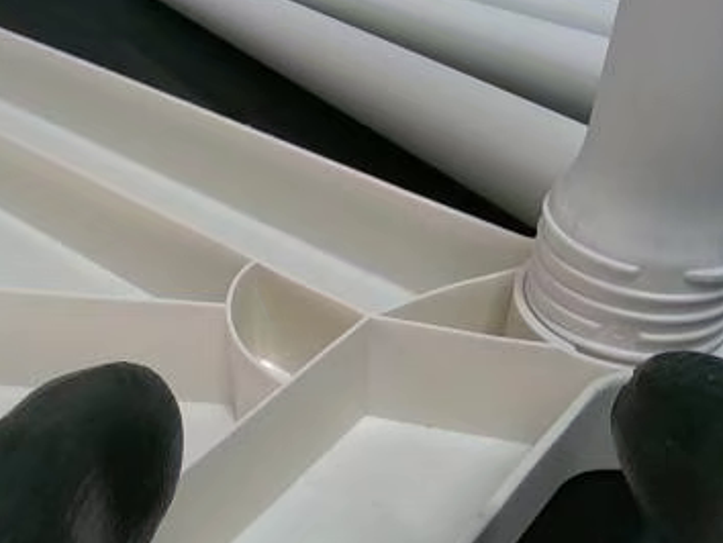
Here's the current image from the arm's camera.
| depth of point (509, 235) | 9 inches |
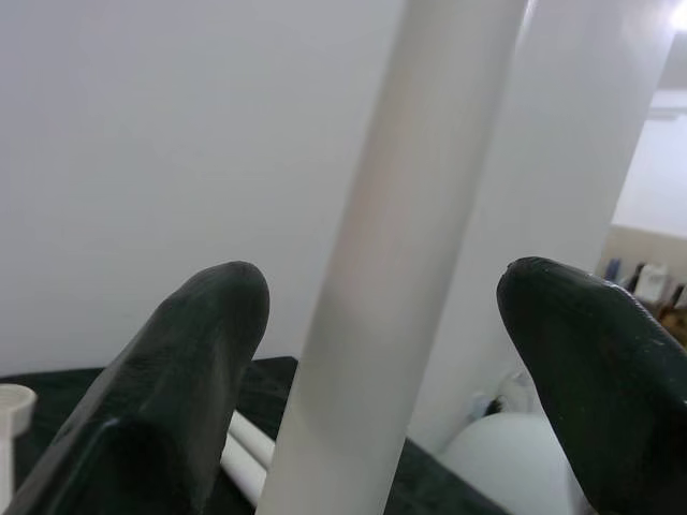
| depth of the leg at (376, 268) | 4 inches |
